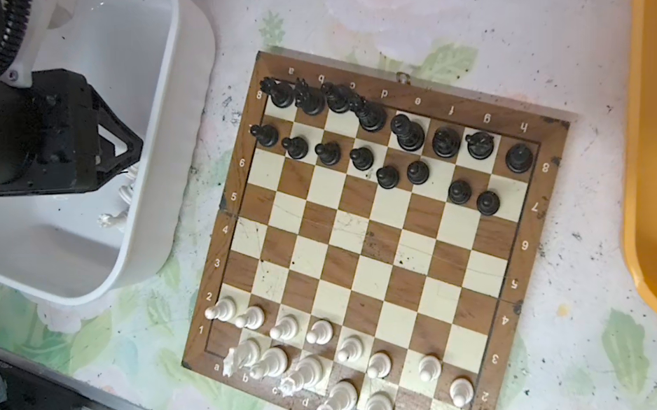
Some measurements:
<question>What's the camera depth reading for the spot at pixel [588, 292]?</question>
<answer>roughly 11.6 inches</answer>
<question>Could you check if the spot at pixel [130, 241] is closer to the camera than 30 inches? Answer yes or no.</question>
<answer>yes</answer>
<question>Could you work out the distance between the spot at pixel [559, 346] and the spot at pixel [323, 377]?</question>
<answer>roughly 6.7 inches</answer>
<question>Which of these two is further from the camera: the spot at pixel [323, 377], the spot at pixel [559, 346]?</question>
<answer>the spot at pixel [323, 377]</answer>
